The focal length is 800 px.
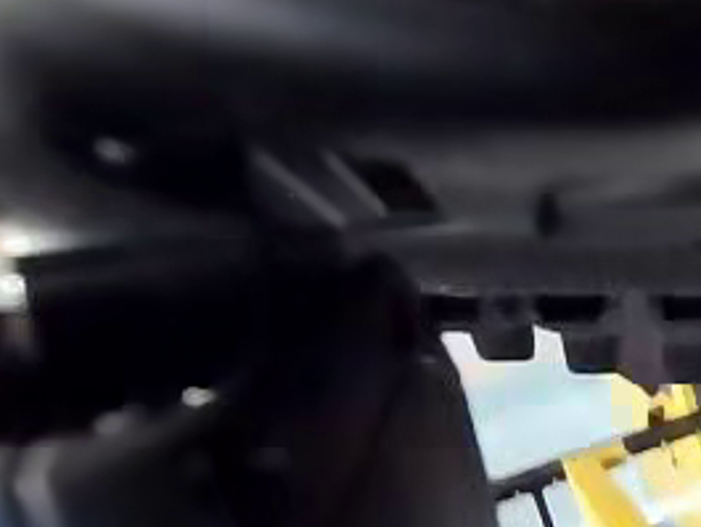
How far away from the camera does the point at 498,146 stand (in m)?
0.058

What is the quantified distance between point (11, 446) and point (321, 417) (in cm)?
1.8

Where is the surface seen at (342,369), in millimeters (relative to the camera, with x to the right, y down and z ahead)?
(-1, 7, 59)

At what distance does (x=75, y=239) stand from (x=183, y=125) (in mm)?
13

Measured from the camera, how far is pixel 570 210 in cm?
6.2

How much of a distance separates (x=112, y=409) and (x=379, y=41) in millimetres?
32

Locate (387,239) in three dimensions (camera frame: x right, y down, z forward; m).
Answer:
(0.003, -0.002, 0.068)

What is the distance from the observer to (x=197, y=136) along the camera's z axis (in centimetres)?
6.2

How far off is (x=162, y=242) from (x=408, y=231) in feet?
0.059

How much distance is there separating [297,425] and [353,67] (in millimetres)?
23

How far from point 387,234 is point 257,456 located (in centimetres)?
2.3

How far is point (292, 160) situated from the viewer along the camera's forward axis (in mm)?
62

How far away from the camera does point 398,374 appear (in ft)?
0.210

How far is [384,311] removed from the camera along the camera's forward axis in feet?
0.217

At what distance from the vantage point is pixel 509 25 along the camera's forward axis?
0.052m

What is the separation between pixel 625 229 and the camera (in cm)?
6.4

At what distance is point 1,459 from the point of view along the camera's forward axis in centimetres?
5.0

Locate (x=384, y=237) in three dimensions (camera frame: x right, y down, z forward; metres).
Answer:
(0.003, -0.002, 0.067)
